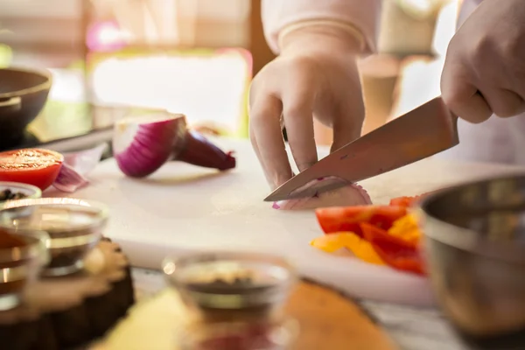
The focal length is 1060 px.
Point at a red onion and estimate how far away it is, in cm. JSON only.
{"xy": [163, 145], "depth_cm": 106.3}
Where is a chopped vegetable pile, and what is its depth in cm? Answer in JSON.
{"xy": [374, 234], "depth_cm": 76.0}
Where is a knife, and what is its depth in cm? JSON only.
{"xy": [378, 151], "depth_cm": 92.3}
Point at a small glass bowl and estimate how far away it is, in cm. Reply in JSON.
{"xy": [231, 283], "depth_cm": 62.9}
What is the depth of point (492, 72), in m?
0.907
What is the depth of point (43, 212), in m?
0.746
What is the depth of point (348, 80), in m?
1.078
